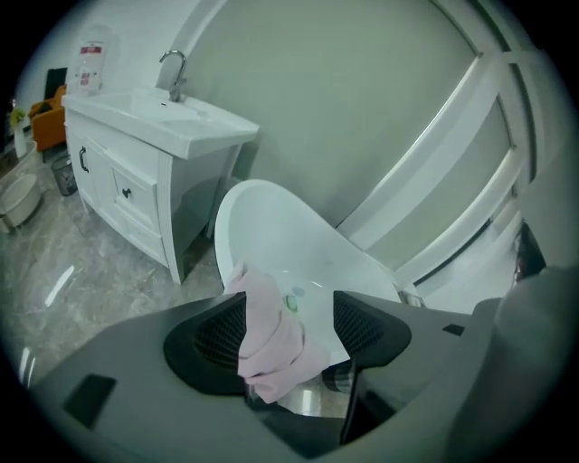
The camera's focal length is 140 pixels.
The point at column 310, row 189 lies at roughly 93 cm from the camera.
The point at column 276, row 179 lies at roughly 90 cm from the camera.
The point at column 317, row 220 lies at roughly 80 cm from the camera.
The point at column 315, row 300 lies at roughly 97 cm from the camera.
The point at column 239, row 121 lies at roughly 55 cm from the camera.
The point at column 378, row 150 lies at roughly 73 cm from the camera.
